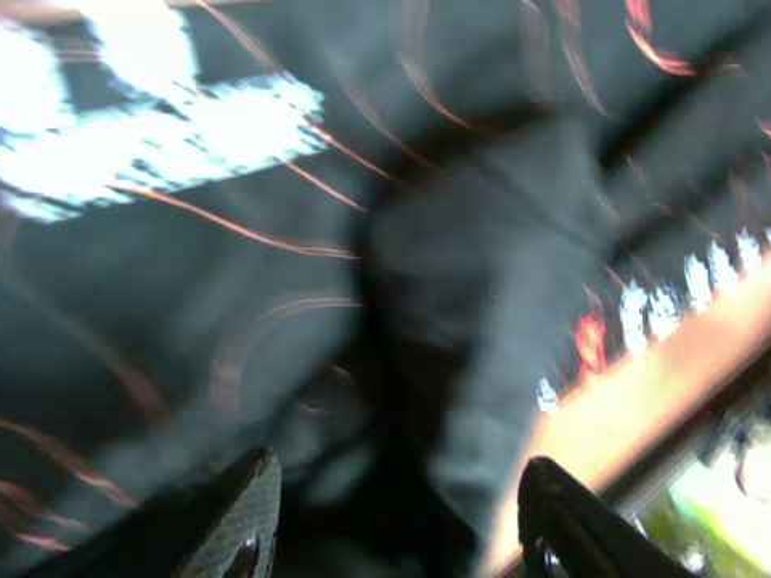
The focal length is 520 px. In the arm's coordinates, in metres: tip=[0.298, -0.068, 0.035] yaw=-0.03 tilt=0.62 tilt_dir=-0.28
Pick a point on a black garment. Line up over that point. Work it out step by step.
Black garment: pixel (53, 313)
Where the gripper would land: (288, 335)
Gap right in the picture: about -0.043 m
Gap up in the picture: about 0.026 m
Picture right, in the arm's axes = (cos(yaw), sin(yaw)) = (cos(-0.03), sin(-0.03)) = (1.000, -0.030)
Picture up, in the arm's axes = (-sin(yaw), cos(yaw)) = (0.030, 1.000)
Move = gap right * picture right + gap up * picture up = -0.043 * (1.000, -0.030) + 0.026 * (0.030, 1.000) = (-0.042, 0.027) m
Goal = tip + move = (0.298, -0.068) + (-0.042, 0.027) = (0.256, -0.041) m
Distance to move = sqrt((-0.042)^2 + 0.027^2) = 0.050 m
Lined up to begin with (within 0.02 m)? 0.050 >= 0.02, so no
